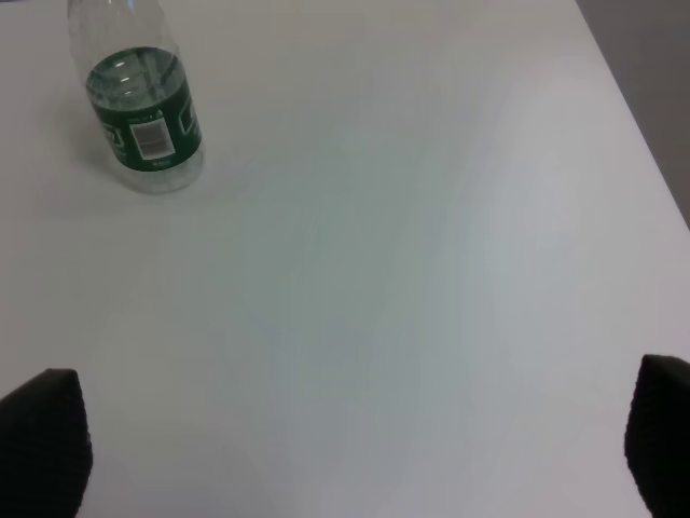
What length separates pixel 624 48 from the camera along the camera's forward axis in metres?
0.708

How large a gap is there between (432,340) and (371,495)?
0.094 m

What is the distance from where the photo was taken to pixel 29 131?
1.577 ft

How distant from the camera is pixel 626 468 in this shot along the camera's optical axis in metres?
0.327

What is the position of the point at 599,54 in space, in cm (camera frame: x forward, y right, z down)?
(52.7, 20.7, -16.7)

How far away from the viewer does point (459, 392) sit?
352 millimetres

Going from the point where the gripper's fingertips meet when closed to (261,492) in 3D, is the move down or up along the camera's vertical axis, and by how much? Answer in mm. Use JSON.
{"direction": "down", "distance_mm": 82}

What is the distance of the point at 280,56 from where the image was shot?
0.531 meters

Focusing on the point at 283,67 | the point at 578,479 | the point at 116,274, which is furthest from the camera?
the point at 283,67

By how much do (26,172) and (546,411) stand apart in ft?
1.224

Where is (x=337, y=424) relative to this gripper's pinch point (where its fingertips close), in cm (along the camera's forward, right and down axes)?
(22.2, -0.7, 5.4)

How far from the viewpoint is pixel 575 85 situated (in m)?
0.504

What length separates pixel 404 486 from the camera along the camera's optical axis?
32.3 cm

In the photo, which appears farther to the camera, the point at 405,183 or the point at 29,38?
the point at 29,38

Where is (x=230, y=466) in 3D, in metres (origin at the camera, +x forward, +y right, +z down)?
(0.330, -0.057, 0.103)

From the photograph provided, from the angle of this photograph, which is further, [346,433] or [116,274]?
[116,274]

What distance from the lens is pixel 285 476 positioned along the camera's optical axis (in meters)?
0.327

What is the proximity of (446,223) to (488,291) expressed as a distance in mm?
57

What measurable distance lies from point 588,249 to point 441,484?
17.9cm

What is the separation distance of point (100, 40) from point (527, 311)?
289 mm

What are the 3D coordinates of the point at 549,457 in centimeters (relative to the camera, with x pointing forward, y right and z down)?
(33.1, 10.4, 9.8)

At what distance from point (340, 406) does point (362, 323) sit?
5.3cm

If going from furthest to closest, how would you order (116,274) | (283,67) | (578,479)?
1. (283,67)
2. (116,274)
3. (578,479)

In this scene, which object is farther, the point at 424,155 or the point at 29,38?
the point at 29,38

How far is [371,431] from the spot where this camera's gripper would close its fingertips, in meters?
0.228

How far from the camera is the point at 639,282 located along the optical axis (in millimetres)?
394

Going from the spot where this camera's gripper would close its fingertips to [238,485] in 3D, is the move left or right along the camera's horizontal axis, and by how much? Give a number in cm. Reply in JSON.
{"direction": "left", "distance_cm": 5.6}
